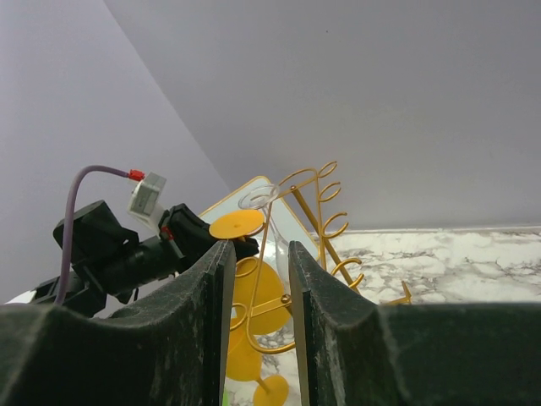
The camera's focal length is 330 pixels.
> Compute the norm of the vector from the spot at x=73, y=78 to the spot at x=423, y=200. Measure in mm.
Around 905 millimeters.
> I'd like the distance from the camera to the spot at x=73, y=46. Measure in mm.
Around 835 millimeters.
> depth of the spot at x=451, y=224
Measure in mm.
Around 749 millimeters.
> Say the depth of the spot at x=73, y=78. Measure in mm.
Around 830 millimeters.
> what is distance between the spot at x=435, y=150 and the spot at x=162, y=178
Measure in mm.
Around 532 millimeters.
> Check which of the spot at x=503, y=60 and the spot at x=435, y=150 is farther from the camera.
The spot at x=435, y=150.
